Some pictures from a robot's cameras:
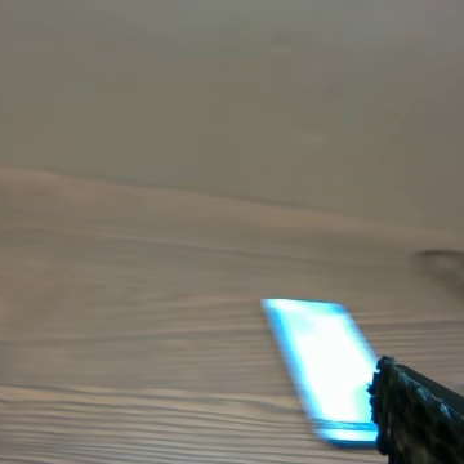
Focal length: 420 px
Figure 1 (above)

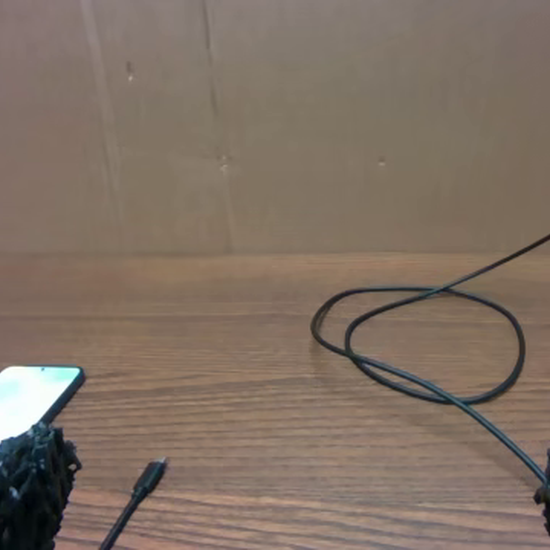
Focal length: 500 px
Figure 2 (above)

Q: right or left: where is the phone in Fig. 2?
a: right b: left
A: b
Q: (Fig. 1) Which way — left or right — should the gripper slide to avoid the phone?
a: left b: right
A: a
